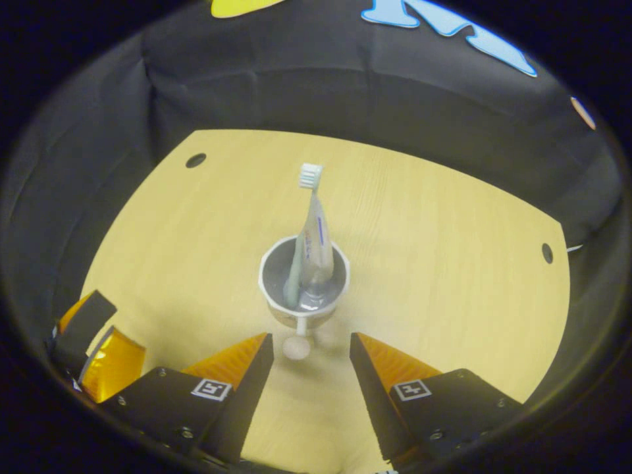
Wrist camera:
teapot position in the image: Can't see any teapot.
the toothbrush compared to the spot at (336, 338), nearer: toothbrush
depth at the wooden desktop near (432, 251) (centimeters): 28.4
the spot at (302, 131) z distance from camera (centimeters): 50.2
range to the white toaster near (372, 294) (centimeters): Not visible.
